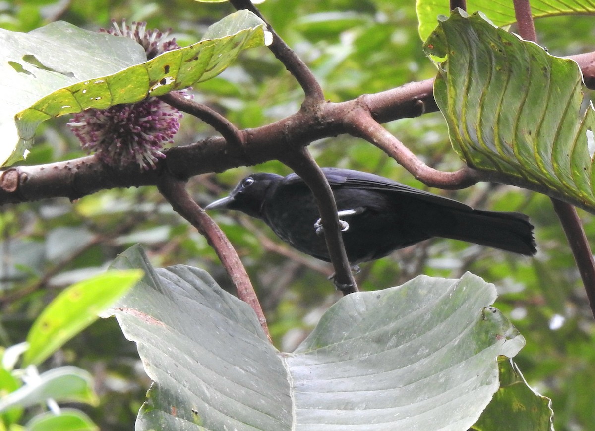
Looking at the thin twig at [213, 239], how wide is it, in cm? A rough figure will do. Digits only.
1
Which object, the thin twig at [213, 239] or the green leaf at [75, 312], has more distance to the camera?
thin twig
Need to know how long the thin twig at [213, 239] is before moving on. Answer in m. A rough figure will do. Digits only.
0.13
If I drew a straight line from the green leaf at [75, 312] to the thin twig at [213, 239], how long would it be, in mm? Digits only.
197
